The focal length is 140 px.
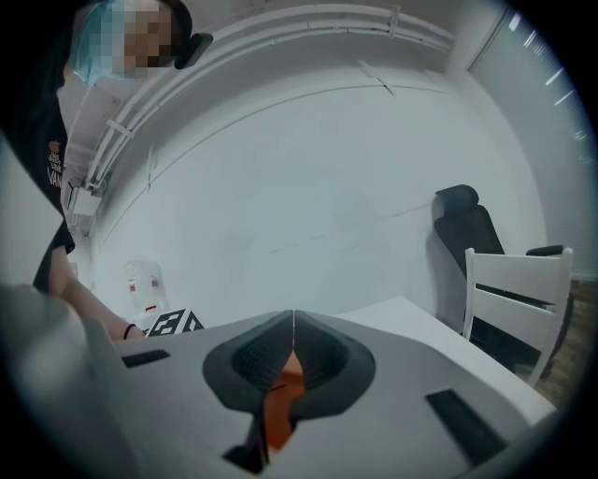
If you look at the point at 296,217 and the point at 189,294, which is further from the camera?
the point at 189,294

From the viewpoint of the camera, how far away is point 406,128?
67.9 cm

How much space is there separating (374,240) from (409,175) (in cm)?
47.3

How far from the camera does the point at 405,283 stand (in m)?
0.66

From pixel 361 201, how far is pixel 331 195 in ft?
0.55

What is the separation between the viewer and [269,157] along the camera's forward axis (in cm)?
80.9

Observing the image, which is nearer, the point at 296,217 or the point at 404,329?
the point at 404,329

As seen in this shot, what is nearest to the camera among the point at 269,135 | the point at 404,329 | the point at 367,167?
the point at 404,329

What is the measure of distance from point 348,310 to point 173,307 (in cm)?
136.0

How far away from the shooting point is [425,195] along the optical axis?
2.153 ft

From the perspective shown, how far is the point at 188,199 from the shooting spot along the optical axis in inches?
35.35

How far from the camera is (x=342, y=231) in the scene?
72.7cm

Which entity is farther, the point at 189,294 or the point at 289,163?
the point at 189,294

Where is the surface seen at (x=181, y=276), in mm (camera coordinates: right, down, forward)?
(-895, 286, 881)

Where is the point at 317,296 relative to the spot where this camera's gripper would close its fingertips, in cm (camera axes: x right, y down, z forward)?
(10.8, 25.6, 62.3)

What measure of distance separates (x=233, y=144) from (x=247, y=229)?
65.6 centimetres

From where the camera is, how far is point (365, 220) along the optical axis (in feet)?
2.33

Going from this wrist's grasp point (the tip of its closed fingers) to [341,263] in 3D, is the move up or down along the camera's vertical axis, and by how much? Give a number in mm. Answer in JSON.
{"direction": "down", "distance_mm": 75}

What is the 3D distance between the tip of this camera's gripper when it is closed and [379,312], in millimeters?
441

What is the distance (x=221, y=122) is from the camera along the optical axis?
90.1 centimetres

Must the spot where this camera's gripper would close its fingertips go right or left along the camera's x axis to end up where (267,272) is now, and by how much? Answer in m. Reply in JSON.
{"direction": "left", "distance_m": 0.168}

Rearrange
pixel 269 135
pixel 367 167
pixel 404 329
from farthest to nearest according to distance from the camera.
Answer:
pixel 269 135, pixel 367 167, pixel 404 329

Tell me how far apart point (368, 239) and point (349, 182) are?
0.33 metres

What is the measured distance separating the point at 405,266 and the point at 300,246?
602mm

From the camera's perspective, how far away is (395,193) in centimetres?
68.9

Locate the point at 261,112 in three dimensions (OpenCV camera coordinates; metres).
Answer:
(-0.286, -0.964, 0.846)

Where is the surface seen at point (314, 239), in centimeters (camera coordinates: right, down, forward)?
(8.4, 0.0, 74.7)
